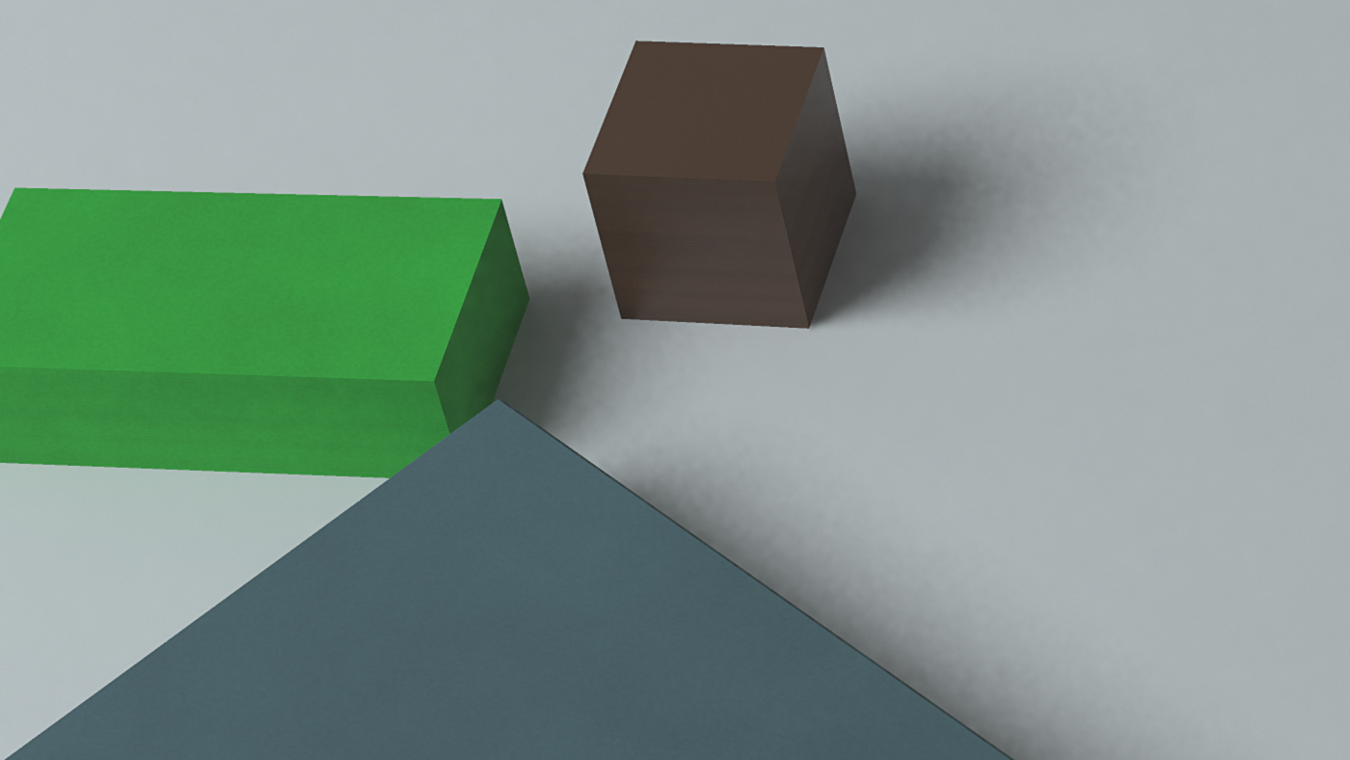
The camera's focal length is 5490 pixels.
### Can you measure the block at pixel (249, 328) to the cube at pixel (720, 183)? No need to be exact.
3 inches

### From where this photo was taken, how far away is point (871, 2)? No need to be exact.
38 inches

### Tell me how far into the scene point (722, 575) sits, measured from the camera. No need to be exact.
33 inches

### What's the depth to the cube at pixel (720, 183)? No need to be exact.
35 inches

